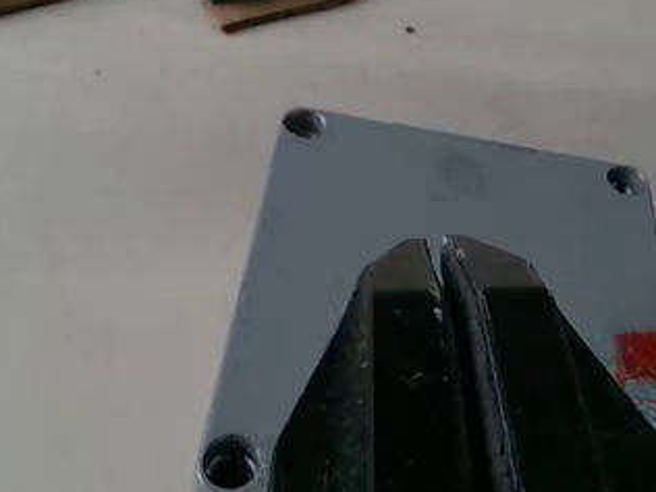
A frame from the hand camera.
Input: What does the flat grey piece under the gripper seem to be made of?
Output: Metal or hard plastic
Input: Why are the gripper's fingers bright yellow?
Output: They aren't yellow; the gripper's fingers are black.
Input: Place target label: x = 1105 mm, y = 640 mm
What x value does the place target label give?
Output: 1105 mm
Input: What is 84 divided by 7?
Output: 12
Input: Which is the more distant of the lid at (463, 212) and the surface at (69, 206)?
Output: Probably the surface at (69, 206).
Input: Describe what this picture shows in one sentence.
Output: A black two-fingered gripper is held over a flat grey plate with holes near its corners, resting on a pale surface.
